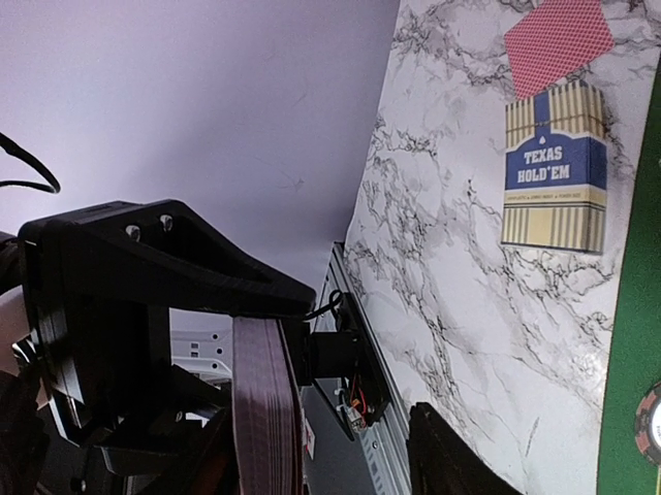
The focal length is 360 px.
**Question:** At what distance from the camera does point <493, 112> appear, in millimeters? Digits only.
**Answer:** 236

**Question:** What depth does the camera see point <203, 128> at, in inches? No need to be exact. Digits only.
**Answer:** 19

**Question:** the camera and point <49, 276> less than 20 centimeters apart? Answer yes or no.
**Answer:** Yes

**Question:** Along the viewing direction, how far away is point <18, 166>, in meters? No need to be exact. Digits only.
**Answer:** 0.45

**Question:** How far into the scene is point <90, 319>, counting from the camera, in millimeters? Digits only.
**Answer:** 105

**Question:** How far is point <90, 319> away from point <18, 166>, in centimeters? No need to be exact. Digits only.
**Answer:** 58

